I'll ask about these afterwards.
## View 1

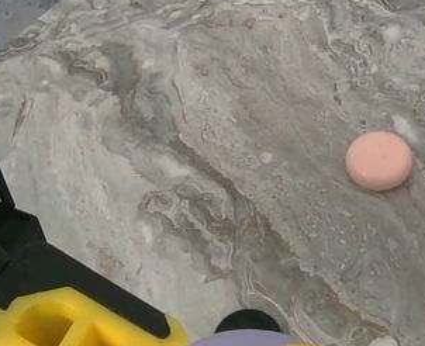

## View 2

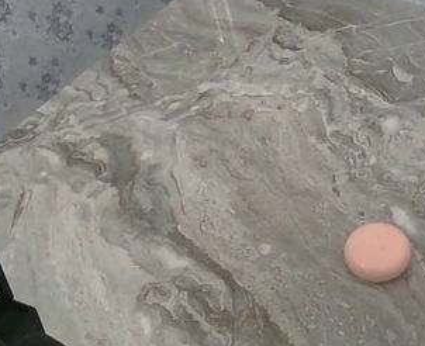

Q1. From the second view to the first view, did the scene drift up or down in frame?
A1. Up

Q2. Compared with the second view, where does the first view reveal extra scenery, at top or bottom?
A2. Bottom

